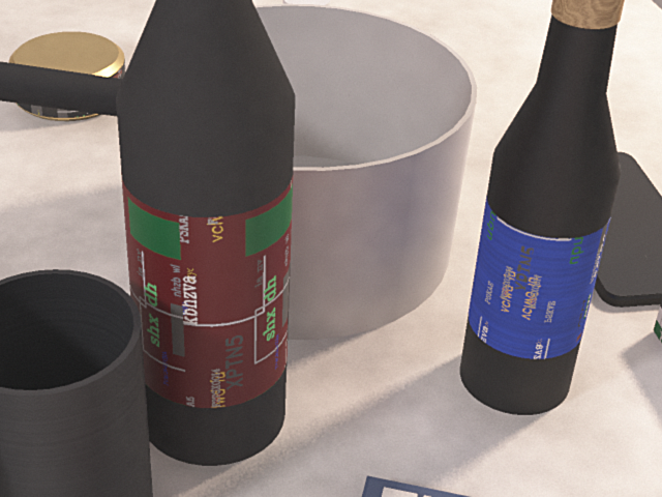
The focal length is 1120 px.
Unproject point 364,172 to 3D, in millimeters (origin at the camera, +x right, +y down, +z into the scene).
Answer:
(17, -39, 571)

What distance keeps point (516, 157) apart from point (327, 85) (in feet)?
0.848

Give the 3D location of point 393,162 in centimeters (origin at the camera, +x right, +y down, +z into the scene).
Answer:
(3.2, -4.4, 57.5)

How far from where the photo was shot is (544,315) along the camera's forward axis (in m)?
0.554

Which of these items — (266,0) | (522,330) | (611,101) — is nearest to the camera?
(522,330)

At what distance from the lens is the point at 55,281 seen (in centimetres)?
49.6

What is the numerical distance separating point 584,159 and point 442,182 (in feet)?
0.392

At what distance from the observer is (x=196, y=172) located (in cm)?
45.2

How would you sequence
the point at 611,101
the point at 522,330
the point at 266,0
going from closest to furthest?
the point at 522,330 < the point at 611,101 < the point at 266,0

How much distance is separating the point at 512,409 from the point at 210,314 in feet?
0.608

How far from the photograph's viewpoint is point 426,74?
27.79 inches

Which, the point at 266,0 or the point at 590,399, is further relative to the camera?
the point at 266,0

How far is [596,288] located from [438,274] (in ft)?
0.317

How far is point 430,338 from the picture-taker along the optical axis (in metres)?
0.641

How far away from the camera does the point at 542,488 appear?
1.819ft

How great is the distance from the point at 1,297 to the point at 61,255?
199mm

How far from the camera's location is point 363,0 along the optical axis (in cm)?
101.0

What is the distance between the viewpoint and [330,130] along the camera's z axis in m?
0.771

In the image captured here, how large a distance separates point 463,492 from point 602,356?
0.136 meters

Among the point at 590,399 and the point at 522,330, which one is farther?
the point at 590,399

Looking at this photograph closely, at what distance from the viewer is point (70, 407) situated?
44.0cm

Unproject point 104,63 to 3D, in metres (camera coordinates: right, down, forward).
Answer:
(-0.166, -0.135, 0.817)
